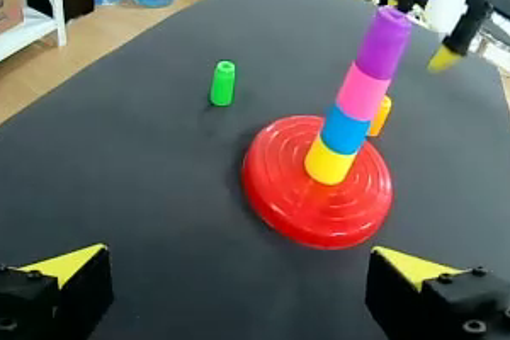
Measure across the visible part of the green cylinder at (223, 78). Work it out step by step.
Actual span ≈ 5.7 cm
Edges: (220, 106), (225, 62)
Apparent span = √((225 − 220)² + (106 − 62)²) = 44 px
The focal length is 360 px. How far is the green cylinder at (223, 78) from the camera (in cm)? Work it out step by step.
Distance from the camera = focal length × actual span ÷ apparent span = 360 × 5.7 ÷ 44 = 46.6 cm
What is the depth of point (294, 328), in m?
0.267
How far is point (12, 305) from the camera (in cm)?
6.0
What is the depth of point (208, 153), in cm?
39.9
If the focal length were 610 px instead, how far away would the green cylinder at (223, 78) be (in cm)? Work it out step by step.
Distance from the camera = focal length × actual span ÷ apparent span = 610 × 5.7 ÷ 44 = 79.0 cm
